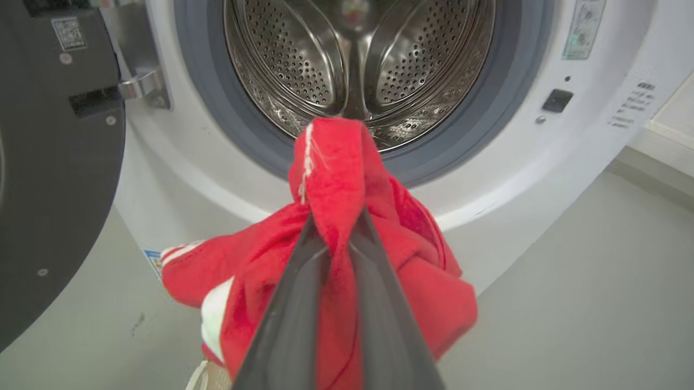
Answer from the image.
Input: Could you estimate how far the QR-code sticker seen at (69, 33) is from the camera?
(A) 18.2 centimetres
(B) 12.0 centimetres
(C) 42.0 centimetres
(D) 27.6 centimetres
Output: A
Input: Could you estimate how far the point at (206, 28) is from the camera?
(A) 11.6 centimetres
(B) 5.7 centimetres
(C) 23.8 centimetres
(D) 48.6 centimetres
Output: C
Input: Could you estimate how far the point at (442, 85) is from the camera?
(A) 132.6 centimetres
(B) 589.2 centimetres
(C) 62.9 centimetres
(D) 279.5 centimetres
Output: C
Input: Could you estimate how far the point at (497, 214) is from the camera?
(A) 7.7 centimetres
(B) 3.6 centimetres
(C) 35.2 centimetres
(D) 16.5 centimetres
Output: C
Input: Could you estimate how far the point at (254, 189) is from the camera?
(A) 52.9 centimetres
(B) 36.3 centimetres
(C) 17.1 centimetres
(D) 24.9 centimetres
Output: B
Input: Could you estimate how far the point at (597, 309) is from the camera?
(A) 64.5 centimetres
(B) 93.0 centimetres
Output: A
